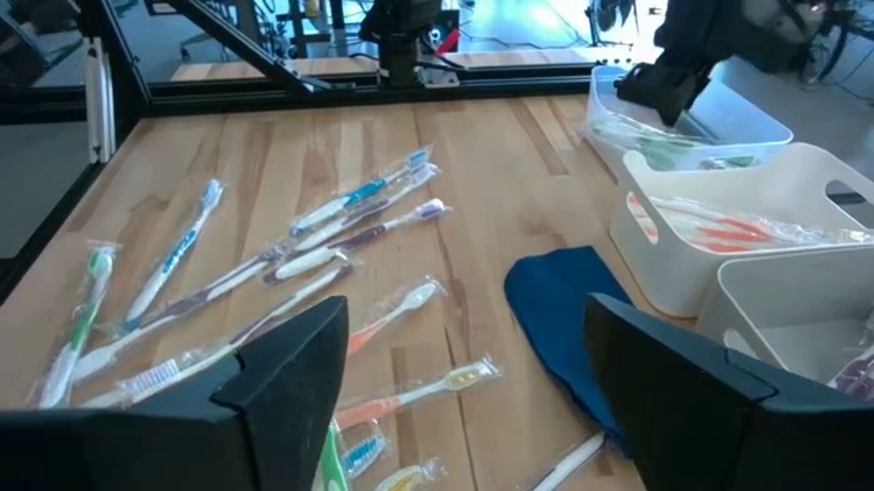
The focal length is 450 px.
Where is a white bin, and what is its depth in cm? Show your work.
Pixel: (727, 130)
Edges: (586, 116), (788, 142)
Apparent size = √((788 - 586)² + (142 - 116)²) = 204 px
Real size ≈ 20.8 cm
Distance = focal length × real size / apparent size = 450 × 20.8 / 204 = 45.9 cm
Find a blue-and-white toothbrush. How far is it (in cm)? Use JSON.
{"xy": [210, 197], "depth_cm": 46.4}
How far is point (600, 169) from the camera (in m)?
0.522
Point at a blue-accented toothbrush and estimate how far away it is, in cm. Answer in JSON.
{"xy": [344, 202], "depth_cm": 46.9}
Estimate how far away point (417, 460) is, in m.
0.277
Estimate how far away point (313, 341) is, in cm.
8.2
